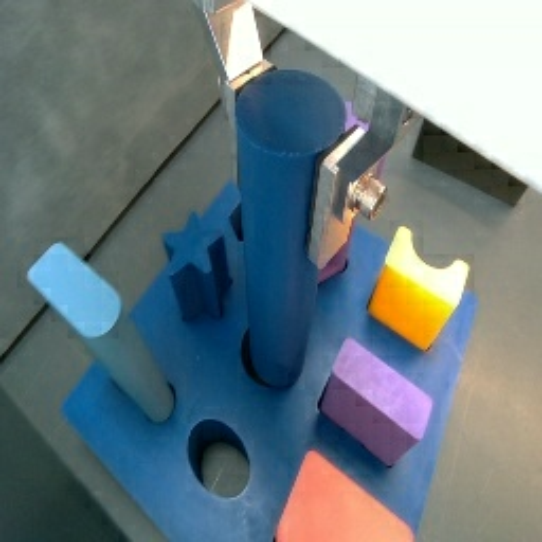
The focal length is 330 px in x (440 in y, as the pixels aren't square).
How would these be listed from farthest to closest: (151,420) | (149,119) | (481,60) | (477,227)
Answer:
(149,119), (477,227), (151,420), (481,60)

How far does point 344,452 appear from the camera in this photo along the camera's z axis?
215 millimetres

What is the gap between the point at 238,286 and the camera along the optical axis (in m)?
0.272

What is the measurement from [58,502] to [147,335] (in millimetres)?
100

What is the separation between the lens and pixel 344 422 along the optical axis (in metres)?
0.214

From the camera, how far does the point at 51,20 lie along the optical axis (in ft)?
1.086

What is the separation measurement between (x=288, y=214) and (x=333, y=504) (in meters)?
0.079

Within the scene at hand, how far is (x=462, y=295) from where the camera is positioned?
10.36 inches

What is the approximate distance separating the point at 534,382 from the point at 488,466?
78 mm

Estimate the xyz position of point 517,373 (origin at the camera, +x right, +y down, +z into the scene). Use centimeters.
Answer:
(22.0, 6.6, 28.6)

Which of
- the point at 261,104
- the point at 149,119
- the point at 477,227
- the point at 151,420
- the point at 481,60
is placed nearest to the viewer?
the point at 481,60

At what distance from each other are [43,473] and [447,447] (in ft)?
1.006

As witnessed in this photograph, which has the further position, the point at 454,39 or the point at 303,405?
the point at 303,405

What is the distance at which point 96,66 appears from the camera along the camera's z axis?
1.167 ft

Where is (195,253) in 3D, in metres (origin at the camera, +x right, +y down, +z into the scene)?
(-0.046, -0.010, 0.224)

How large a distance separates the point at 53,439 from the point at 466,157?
0.459 m

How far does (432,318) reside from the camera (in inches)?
8.62

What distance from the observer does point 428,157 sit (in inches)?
15.50

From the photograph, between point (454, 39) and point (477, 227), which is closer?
point (454, 39)

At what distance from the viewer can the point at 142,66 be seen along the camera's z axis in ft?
1.270

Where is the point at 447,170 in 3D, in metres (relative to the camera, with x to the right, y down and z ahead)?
(0.216, -0.091, 0.388)

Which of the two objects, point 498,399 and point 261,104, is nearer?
point 261,104

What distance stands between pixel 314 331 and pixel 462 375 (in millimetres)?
143
